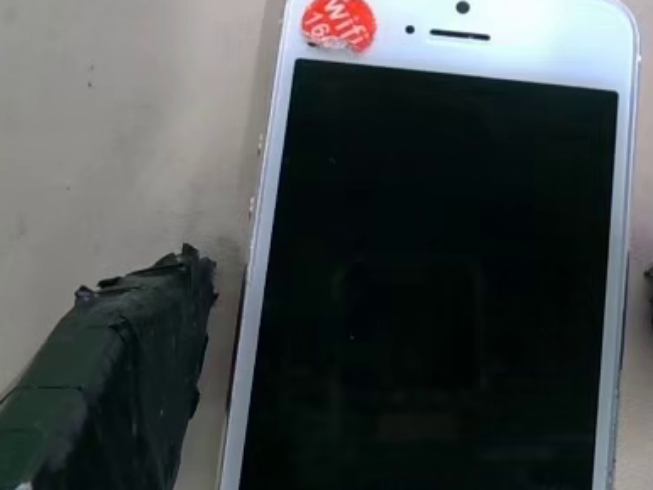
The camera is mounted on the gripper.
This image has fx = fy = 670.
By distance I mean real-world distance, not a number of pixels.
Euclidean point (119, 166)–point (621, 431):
3 in
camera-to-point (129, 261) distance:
4 in
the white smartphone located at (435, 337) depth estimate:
4 in
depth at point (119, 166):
4 in
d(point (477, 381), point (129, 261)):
2 in
